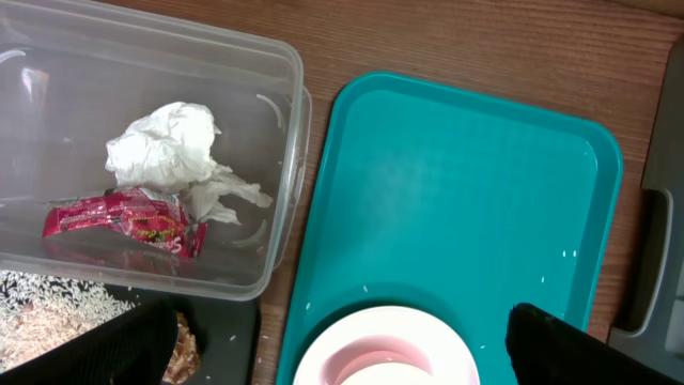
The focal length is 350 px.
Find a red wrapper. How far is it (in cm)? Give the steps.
Pixel: (143, 214)
Edge pixels: (56, 207), (205, 228)
Size in the image = sqrt((205 - 56)^2 + (228 - 207)^2) = 150 px
Real size ≈ 12.5 cm
Depth = focal length * real size / size in the image = 350 * 12.5 / 150 = 29.2 cm
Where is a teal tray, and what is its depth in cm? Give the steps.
Pixel: (468, 182)
Edge pixels: (308, 222), (595, 288)
Size in the image = sqrt((595 - 308)^2 + (288 - 222)^2) = 294 px
Real size ≈ 30.4 cm
Depth = focal length * real size / size in the image = 350 * 30.4 / 294 = 36.2 cm
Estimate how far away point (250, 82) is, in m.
0.334
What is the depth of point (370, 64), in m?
0.348
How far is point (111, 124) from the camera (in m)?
0.329
